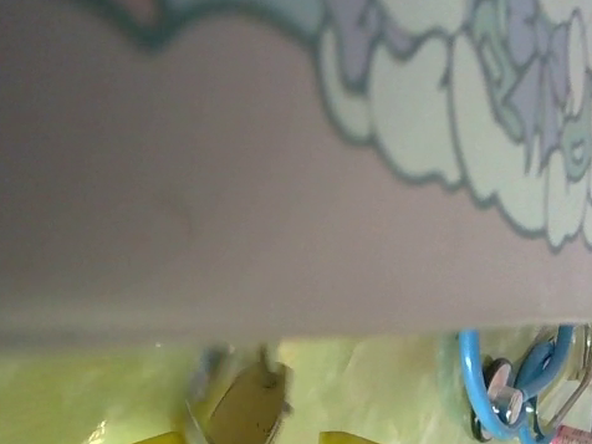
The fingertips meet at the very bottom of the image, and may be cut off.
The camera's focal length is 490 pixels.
**For the next grasp on the blue stethoscope, shift left or shift right?**
right

**Quick check: fingertips to the blue stethoscope, along the approach axis, how far? Use centimetres.**
16.8

